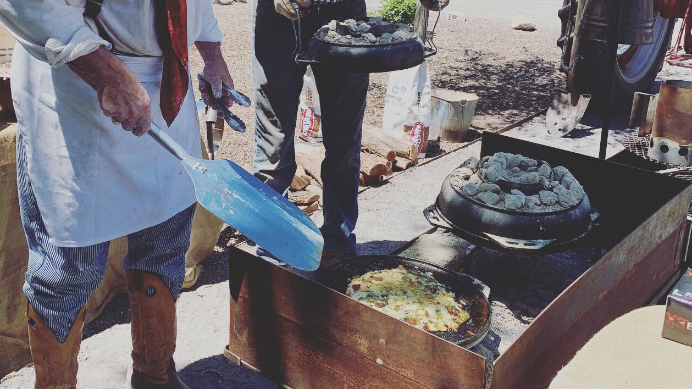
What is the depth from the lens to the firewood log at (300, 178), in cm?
459.4
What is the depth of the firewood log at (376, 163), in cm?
494.9
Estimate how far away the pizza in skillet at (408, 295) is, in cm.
238.5
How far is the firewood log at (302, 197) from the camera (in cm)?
448.0
